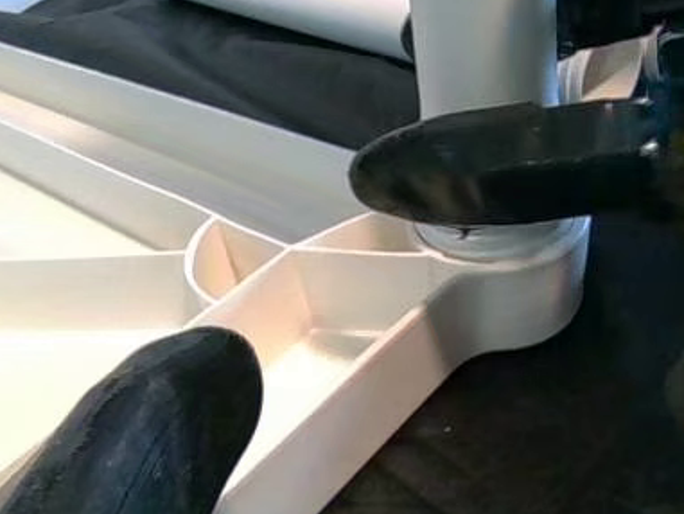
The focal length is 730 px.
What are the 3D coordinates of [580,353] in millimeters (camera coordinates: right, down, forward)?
(65, 26, 192)

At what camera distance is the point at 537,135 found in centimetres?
15.6

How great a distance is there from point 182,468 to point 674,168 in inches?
4.41

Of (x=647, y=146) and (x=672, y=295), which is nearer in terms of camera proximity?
(x=647, y=146)

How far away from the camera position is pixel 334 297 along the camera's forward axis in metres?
0.207

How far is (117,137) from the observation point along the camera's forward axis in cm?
37.8

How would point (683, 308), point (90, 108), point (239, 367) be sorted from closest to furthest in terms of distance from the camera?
point (239, 367), point (683, 308), point (90, 108)

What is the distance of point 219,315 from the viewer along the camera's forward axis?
191mm

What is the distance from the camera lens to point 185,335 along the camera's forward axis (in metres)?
0.095

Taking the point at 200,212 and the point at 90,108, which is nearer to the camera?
the point at 200,212

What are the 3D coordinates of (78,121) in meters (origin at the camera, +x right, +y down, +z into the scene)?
(-0.140, -0.072, 0.403)

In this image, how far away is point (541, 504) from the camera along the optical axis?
0.159 meters

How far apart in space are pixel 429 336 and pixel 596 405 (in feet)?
0.149

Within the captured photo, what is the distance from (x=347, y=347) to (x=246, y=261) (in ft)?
0.144

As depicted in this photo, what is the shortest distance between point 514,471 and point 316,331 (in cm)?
7.2

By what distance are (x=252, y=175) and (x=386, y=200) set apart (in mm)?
130

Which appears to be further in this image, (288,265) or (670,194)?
(288,265)

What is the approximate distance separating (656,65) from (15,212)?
0.265 m

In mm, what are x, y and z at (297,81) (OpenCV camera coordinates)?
(-22, -91, 386)

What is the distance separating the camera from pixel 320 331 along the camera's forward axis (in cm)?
21.3

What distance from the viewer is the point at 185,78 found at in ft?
1.359

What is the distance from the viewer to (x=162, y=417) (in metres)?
0.076

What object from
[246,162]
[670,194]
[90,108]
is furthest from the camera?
[90,108]
